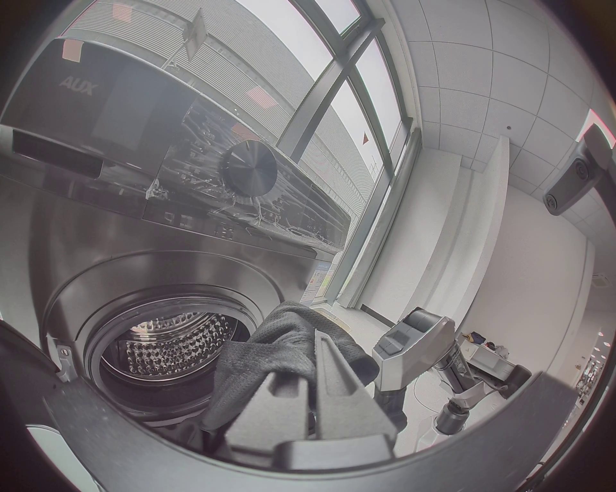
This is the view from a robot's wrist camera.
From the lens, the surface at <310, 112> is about 77.6 centimeters away.
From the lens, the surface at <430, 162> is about 198.5 centimeters away.
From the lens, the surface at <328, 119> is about 98.5 centimeters away.
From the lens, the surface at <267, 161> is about 17.0 centimeters away.
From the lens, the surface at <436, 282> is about 178.2 centimeters away.
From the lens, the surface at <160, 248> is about 12.9 centimeters away.
